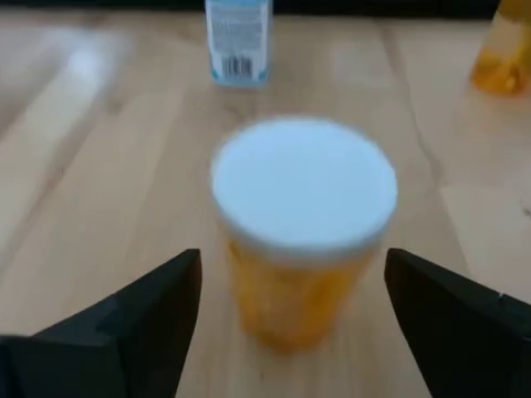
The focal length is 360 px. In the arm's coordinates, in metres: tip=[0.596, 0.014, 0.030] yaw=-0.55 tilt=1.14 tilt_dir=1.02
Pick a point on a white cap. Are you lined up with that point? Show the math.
White cap: pixel (321, 199)
Where the gripper would land, going straight down: (288, 313)
Offset right in the picture ≈ 0.004 m
Offset up in the picture ≈ -0.006 m, ignoring height (the point only appears above the landing spot because of the viewpoint)
Picture right, in the arm's axes = (cos(yaw), sin(yaw)) = (cos(-0.55), sin(-0.55)) = (0.853, -0.523)
Picture up, in the arm's axes = (-sin(yaw), cos(yaw)) = (0.523, 0.853)
Move = offset right × picture right + offset up × picture up = 0.004 × (0.853, -0.523) + (-0.006) × (0.523, 0.853) = (0.000, -0.007) m
Goal = tip + move = (0.596, 0.014) + (0.000, -0.007) = (0.596, 0.007) m
Length of the move = √(0.000² + (-0.007)²) = 0.007 m
Lined up (within 0.02 m)? 0.007 < 0.02, so yes
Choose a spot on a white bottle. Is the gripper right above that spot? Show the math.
White bottle: pixel (230, 44)
Where the gripper would land, going straight down: (288, 313)
Offset right in the picture ≈ -0.028 m
Offset up in the picture ≈ 0.152 m
Picture right, in the arm's axes = (cos(yaw), sin(yaw)) = (cos(-0.55), sin(-0.55)) = (0.853, -0.523)
Picture up, in the arm's axes = (-sin(yaw), cos(yaw)) = (0.523, 0.853)
Move = offset right × picture right + offset up × picture up = -0.028 × (0.853, -0.523) + 0.152 × (0.523, 0.853) = (0.056, 0.144) m
Goal = tip + move = (0.596, 0.014) + (0.056, 0.144) = (0.652, 0.158) m
Length of the move = √(0.056² + 0.144²) = 0.155 m
Lined up (within 0.02 m)? 0.155 ≥ 0.02, so no
